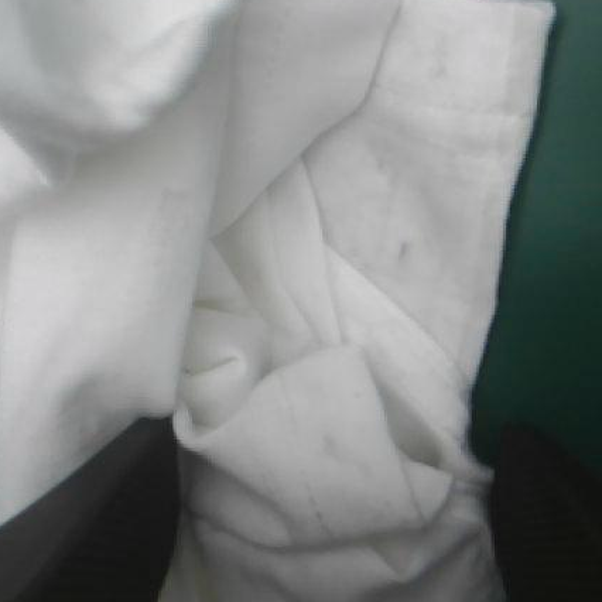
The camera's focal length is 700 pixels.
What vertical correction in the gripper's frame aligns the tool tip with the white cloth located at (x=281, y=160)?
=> 0.052 metres up
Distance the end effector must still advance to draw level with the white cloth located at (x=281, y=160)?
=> ~0.014 metres
